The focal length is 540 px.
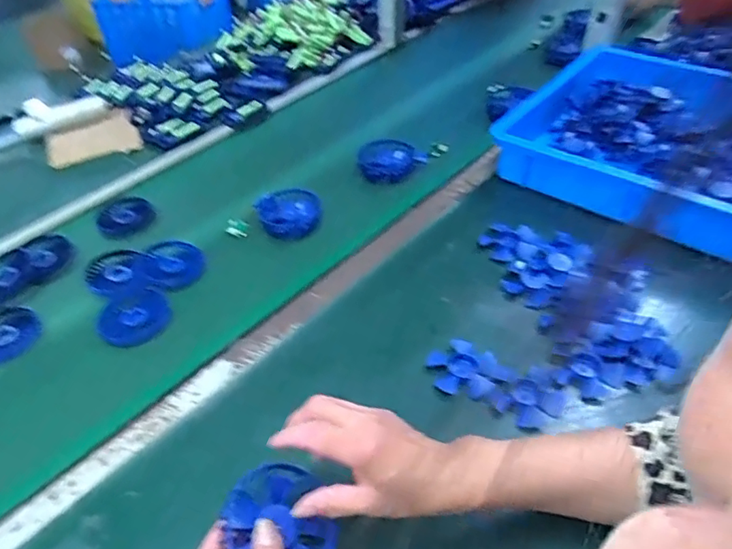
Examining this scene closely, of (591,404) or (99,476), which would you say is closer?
(99,476)

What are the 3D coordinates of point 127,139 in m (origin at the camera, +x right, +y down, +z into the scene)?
(-0.435, -0.245, 0.960)

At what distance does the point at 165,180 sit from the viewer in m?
0.875

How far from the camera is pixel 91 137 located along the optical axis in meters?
0.956

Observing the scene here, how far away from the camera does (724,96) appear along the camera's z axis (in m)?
0.880

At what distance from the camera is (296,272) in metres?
0.746

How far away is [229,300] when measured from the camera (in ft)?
2.301

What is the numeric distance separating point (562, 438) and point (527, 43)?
93.7cm

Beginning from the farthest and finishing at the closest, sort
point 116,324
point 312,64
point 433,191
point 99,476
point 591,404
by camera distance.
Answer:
point 312,64 → point 433,191 → point 116,324 → point 591,404 → point 99,476

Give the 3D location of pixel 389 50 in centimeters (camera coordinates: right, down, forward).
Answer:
(4.7, -49.7, 121.8)

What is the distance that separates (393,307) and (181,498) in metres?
0.313

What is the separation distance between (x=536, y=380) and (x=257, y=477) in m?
0.304

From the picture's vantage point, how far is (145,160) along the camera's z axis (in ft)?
3.033

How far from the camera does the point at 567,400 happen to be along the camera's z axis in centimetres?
55.7

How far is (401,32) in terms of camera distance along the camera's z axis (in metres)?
1.221

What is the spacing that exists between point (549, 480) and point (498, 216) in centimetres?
42.8

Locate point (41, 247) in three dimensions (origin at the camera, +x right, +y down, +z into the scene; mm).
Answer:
(-458, -38, 731)

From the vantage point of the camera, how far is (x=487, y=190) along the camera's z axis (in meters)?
0.828

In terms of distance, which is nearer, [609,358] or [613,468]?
[613,468]

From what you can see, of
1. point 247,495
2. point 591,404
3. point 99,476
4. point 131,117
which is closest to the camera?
point 247,495

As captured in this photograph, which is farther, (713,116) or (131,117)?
(131,117)

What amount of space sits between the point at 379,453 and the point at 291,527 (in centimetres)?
9.1

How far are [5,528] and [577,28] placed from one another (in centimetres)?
125.6
